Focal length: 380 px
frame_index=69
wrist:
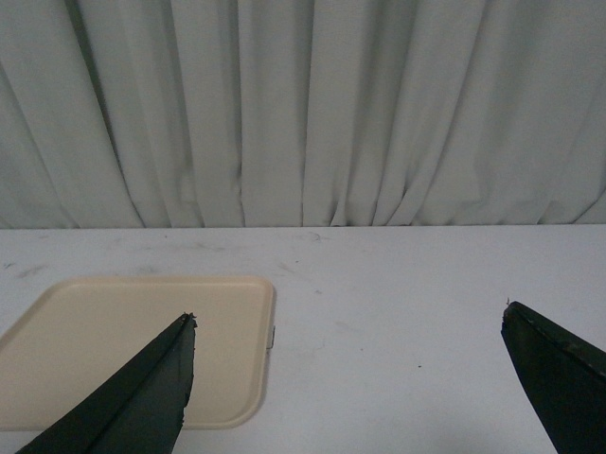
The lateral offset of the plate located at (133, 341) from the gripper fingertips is 21.0 cm to the left.
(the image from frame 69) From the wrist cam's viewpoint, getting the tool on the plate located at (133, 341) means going down.
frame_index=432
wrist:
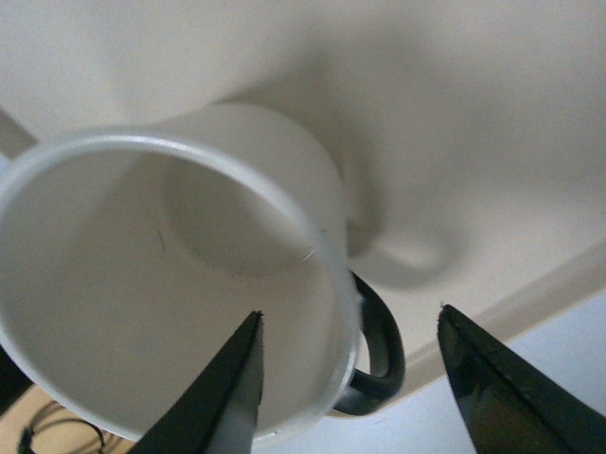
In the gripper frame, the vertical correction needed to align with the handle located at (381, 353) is 2.7 cm down.
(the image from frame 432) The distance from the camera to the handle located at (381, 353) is 12.4 cm.
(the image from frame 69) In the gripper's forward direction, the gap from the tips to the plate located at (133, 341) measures 24.3 cm.
